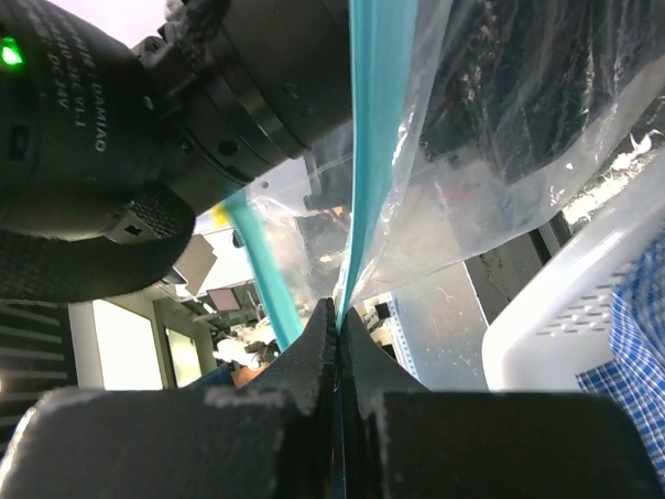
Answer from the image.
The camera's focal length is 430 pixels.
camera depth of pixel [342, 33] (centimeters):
12.0
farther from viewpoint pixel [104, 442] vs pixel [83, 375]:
pixel [83, 375]
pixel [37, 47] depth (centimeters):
9.3
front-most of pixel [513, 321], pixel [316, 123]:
pixel [316, 123]
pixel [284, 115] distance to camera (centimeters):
13.3
